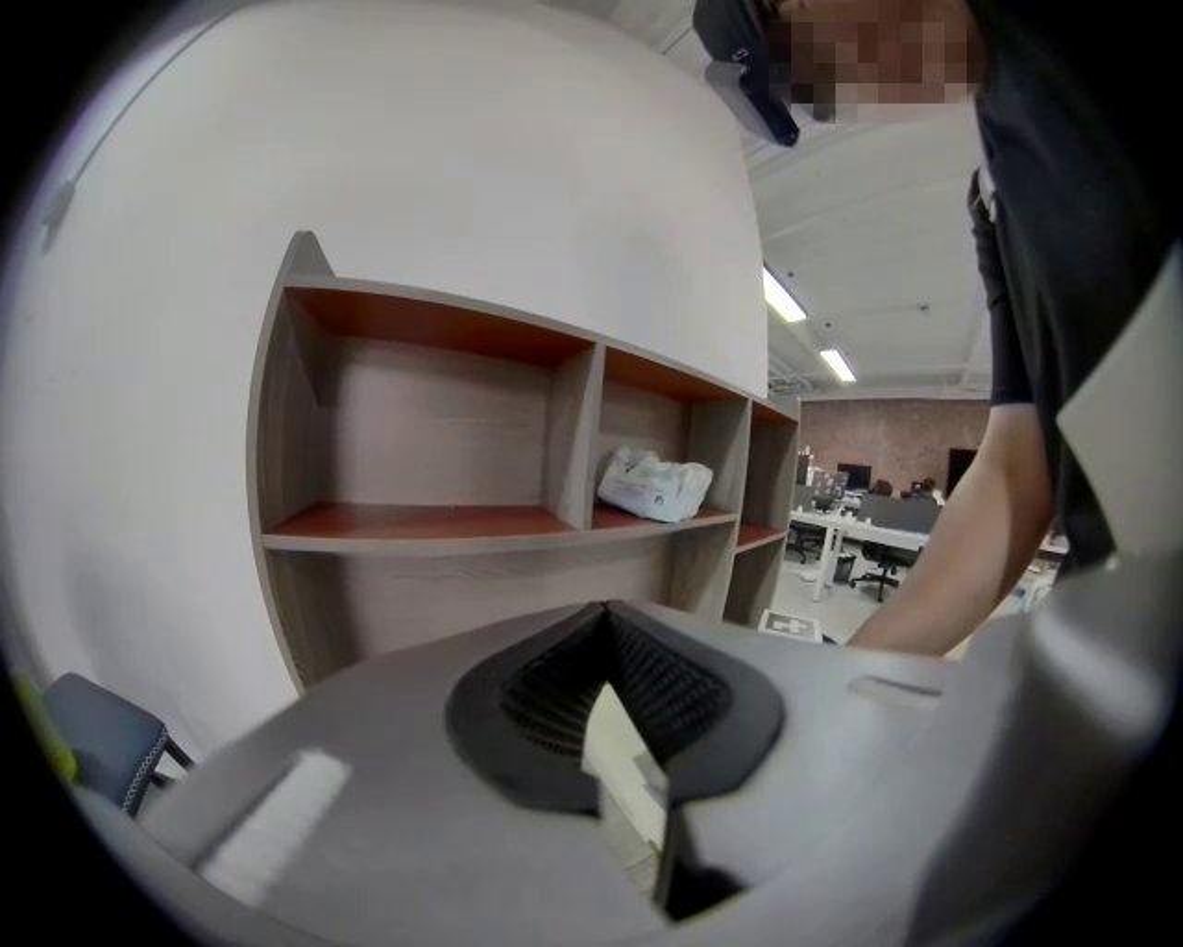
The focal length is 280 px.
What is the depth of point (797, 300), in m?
1.705
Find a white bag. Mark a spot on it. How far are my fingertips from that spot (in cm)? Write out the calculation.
Where the fingertips would meet: pixel (616, 600), depth ≈ 11.0 cm
White bag: pixel (651, 489), depth ≈ 37.2 cm
Ahead = object depth − fingertip depth = 37.2 − 11.0 = 26.2 cm
Right of the fingertips ≈ 6.6 cm
Down from the fingertips ≈ -3.1 cm
Total distance = √(ahead² + right² + down²) = √(26.2² + 6.6² + (-3.1)²) = 27.2 cm
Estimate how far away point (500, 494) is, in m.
0.366
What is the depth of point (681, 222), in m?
0.485
